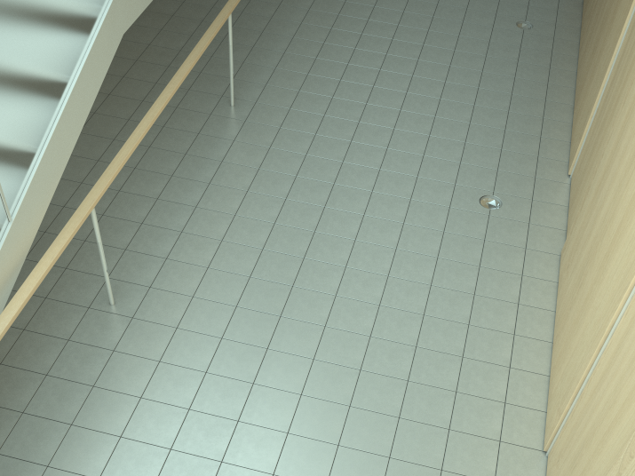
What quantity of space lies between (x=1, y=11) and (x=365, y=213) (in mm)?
3135

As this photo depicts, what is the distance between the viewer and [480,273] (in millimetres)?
5808

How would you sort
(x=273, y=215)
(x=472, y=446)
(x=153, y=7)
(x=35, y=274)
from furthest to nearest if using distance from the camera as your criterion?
(x=153, y=7)
(x=273, y=215)
(x=472, y=446)
(x=35, y=274)

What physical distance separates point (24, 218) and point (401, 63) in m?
4.86

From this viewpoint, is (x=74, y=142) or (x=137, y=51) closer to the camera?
(x=74, y=142)

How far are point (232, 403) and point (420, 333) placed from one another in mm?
1438

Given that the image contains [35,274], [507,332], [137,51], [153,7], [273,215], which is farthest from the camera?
[153,7]

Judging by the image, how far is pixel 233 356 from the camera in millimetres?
5003

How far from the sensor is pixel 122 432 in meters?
4.46

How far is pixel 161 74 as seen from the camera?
25.4ft

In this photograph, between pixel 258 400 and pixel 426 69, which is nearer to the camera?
pixel 258 400

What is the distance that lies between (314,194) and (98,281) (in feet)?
6.30

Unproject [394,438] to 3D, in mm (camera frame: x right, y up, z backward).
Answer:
(483, -1219, -4549)

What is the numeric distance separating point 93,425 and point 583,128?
4.65 meters

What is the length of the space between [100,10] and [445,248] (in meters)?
2.86

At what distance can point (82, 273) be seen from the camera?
554cm

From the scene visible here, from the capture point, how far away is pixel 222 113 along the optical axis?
287 inches

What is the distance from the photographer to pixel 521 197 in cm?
658

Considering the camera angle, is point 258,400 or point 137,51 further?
point 137,51

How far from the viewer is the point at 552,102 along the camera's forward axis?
25.5ft

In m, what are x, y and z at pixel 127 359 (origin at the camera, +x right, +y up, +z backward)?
(-1.25, -0.78, -4.93)

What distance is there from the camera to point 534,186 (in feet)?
22.0

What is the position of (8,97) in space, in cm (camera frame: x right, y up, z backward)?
(-153, 67, -403)
